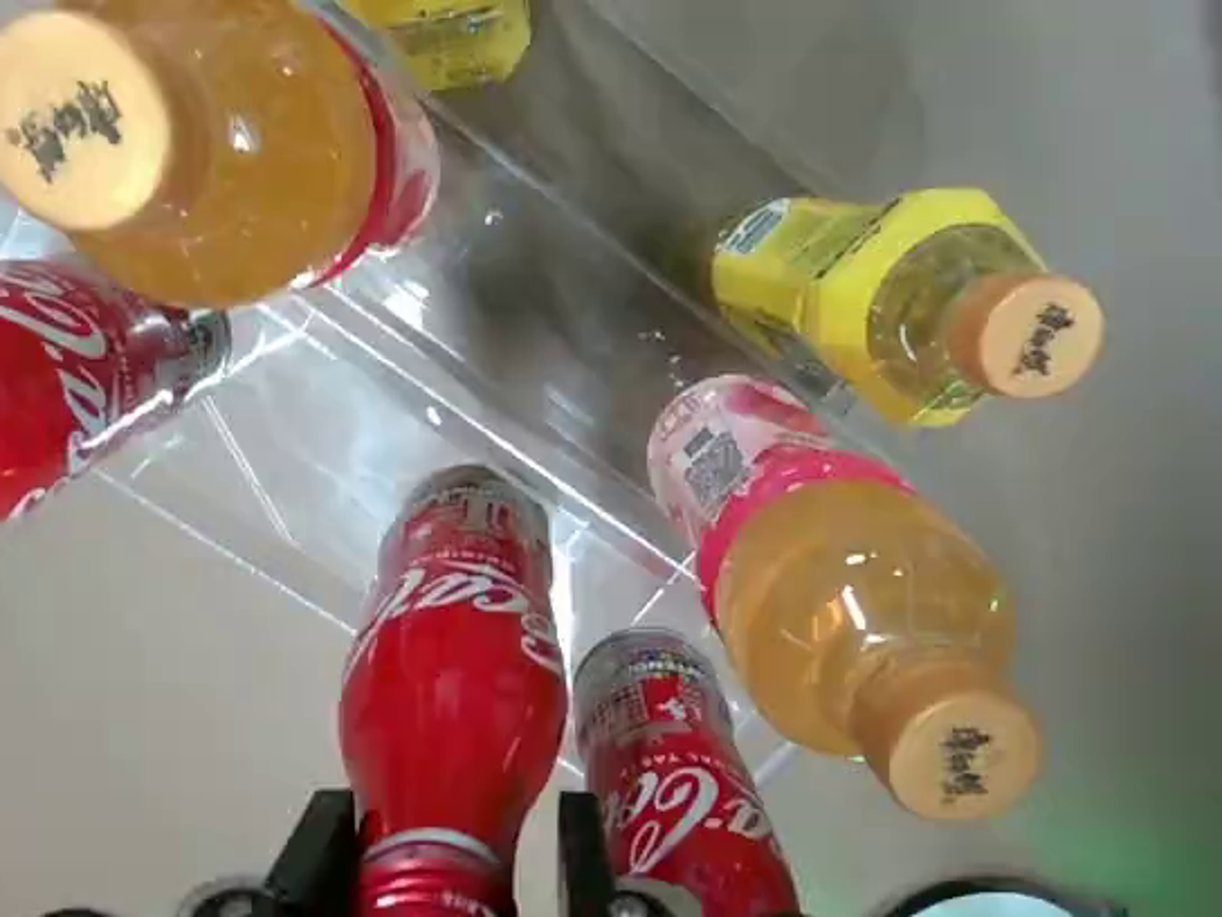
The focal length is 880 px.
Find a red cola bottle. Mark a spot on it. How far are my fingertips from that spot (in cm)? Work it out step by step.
Where the fingertips would meet: pixel (461, 834), depth ≈ 15.6 cm
Red cola bottle: pixel (454, 695), depth ≈ 16.9 cm
Forward = object depth - fingertip depth = 16.9 - 15.6 = 1.3 cm
Right of the fingertips ≈ -0.2 cm
Down from the fingertips ≈ -2.3 cm
Total distance = √(forward² + right² + down²) = √(1.3² + (-0.2)² + (-2.3)²) = 2.6 cm
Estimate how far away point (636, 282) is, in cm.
41.3
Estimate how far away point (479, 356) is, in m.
0.427
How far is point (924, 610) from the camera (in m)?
0.192
